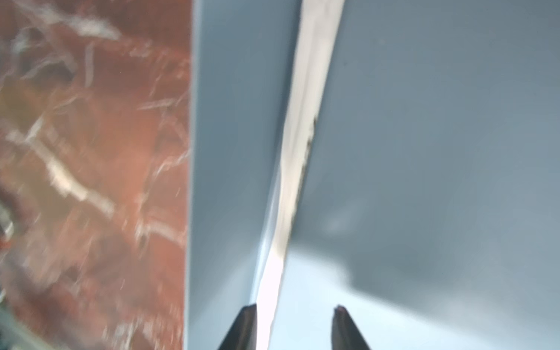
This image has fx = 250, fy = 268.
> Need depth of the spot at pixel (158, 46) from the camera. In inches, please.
4.6 in
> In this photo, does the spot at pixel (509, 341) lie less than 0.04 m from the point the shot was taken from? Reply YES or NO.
NO
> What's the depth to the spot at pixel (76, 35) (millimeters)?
139 mm
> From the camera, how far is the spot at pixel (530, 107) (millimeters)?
66 mm
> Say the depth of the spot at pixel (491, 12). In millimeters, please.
64 mm
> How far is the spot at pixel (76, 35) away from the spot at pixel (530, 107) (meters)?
0.199 m
